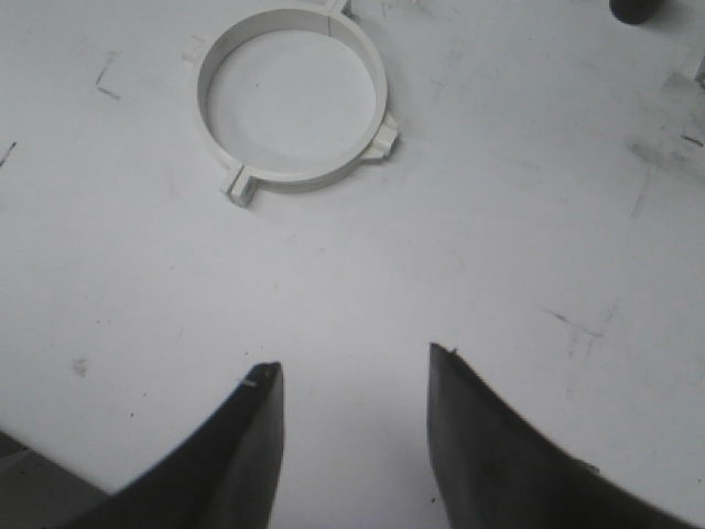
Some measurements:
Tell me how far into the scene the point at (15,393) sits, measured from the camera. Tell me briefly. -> 0.310 m or so.
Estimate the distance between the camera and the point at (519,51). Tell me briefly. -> About 0.361 m from the camera.
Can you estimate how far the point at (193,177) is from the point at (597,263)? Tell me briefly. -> Around 0.253 m.
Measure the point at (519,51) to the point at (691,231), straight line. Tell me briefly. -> Around 0.156 m.
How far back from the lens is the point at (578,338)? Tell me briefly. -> Depth: 0.320 m.
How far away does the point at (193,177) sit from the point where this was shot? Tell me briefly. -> 0.340 m from the camera.
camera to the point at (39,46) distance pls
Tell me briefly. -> Looks like 0.358 m.
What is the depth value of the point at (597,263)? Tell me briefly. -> 0.330 m from the camera.
